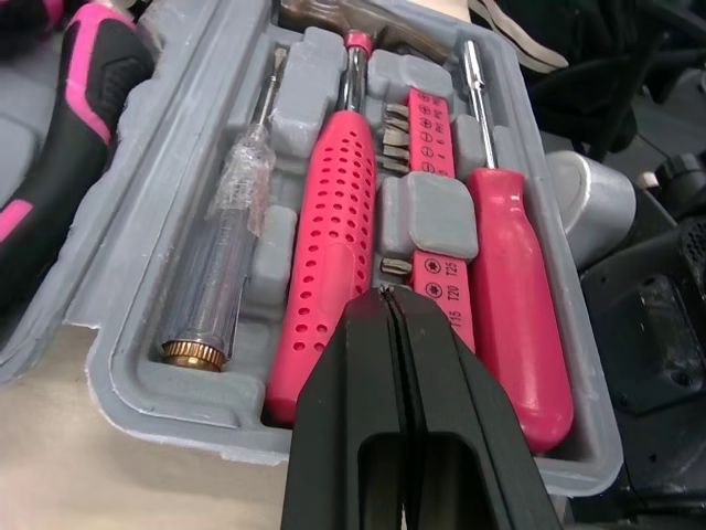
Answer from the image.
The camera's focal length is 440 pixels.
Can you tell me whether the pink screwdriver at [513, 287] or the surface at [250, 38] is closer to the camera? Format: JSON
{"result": "pink screwdriver at [513, 287]"}
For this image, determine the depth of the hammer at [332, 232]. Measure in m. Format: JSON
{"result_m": 0.114}
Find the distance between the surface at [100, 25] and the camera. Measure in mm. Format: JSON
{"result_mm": 121}
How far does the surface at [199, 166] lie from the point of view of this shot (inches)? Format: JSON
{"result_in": 4.5}
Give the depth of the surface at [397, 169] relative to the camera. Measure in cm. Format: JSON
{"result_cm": 14.6}
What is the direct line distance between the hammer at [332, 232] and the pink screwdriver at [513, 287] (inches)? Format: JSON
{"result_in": 2.1}
